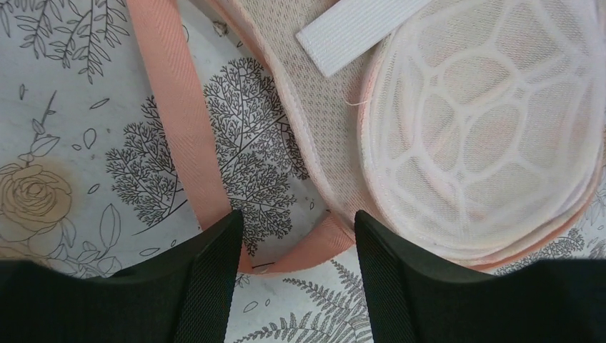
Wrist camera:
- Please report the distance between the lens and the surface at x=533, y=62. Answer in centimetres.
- Around 15.8 cm
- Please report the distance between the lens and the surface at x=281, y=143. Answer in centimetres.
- Around 15.2 cm
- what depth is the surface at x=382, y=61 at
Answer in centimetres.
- Around 13.4 cm
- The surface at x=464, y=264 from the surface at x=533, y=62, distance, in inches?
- Around 4.4 in
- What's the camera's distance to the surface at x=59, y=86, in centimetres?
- Around 12.3 cm
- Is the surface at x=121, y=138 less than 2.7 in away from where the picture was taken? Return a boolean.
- False
